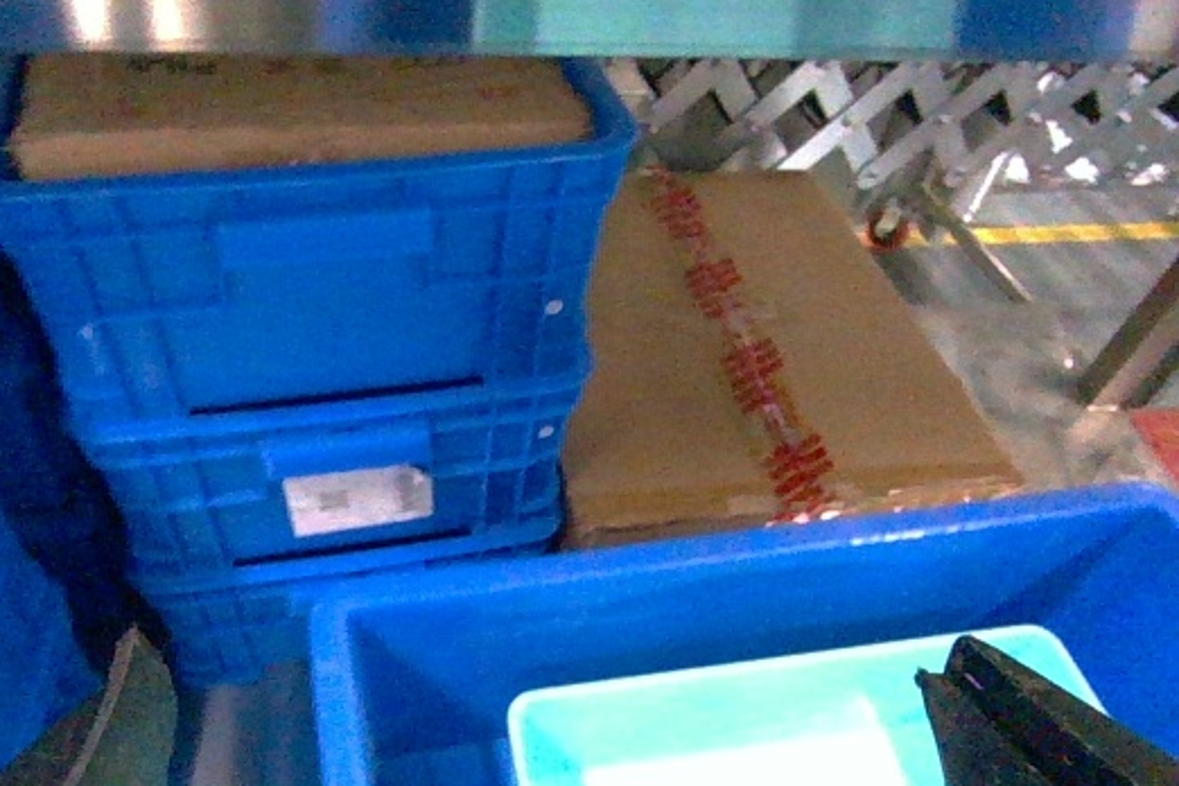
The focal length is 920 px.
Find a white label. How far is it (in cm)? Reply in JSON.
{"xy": [355, 504], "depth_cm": 60.8}
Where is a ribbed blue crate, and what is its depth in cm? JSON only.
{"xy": [297, 321], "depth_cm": 49.8}
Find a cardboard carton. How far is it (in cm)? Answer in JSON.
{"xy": [863, 369], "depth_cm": 80.2}
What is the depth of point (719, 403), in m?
0.76
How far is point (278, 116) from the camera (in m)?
0.46
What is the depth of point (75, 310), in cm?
46.4
